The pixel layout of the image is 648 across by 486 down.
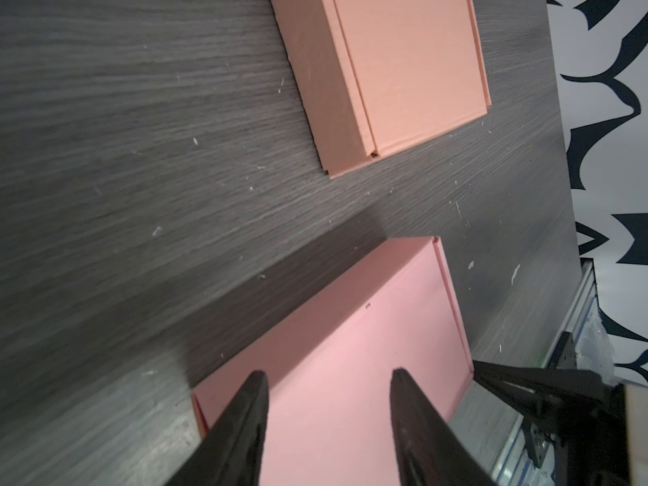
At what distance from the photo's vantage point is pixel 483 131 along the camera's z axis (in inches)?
11.51

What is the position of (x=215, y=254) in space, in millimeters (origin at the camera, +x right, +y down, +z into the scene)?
(-53, 5, 134)

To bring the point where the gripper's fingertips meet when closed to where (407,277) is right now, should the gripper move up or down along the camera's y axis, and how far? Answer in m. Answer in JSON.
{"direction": "up", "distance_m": 0.029}

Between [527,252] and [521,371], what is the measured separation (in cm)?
23.0

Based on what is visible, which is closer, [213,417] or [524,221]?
[213,417]

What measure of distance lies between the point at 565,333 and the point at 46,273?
24.17 inches

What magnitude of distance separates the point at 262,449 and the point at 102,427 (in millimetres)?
71

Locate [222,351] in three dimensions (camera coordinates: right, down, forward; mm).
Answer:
(-50, 50, 137)

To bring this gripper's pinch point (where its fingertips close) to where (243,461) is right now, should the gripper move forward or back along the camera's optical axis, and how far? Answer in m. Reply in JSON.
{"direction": "back", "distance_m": 0.023}

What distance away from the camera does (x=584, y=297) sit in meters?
0.520

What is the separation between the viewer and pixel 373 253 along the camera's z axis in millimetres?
190

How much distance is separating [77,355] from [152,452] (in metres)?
0.051

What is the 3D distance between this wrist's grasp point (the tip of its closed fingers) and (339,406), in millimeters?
39

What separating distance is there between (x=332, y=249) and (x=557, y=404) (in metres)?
0.188

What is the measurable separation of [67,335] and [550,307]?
0.544m

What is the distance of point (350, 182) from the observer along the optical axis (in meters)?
0.184

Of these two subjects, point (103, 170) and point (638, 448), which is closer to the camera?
point (103, 170)

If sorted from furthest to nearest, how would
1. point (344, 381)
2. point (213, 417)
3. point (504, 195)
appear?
point (504, 195) → point (344, 381) → point (213, 417)

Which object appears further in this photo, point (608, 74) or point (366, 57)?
point (608, 74)

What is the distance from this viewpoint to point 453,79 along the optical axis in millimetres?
181

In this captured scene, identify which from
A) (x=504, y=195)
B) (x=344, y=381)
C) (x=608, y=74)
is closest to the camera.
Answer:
(x=344, y=381)

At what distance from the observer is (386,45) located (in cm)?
14.2

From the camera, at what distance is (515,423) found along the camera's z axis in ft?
1.112

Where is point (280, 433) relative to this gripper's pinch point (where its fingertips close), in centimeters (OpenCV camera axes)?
(-1.8, 2.3, 1.4)

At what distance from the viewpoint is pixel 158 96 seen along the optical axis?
119 mm

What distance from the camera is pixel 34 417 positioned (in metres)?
0.101

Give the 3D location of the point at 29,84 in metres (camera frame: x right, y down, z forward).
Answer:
(-0.105, -0.053, 0.096)
